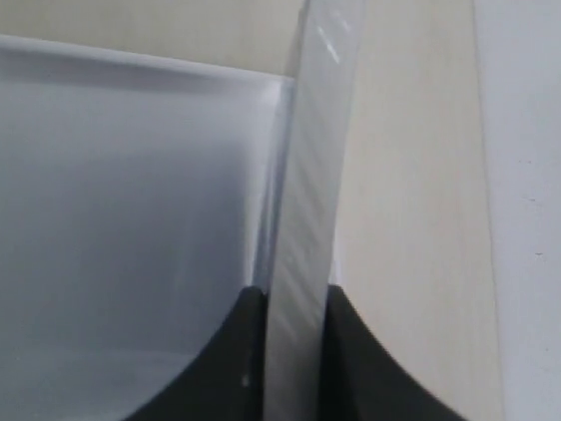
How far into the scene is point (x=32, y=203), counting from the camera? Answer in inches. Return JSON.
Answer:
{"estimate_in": 9.4}
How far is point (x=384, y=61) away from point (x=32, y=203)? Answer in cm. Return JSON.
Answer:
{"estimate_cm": 30.3}
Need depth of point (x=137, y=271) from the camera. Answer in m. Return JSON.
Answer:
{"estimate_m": 0.271}
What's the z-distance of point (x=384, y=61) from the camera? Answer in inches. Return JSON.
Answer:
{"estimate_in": 16.6}
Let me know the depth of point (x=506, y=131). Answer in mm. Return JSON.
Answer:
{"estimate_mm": 501}
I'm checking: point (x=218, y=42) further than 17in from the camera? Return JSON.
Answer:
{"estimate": false}
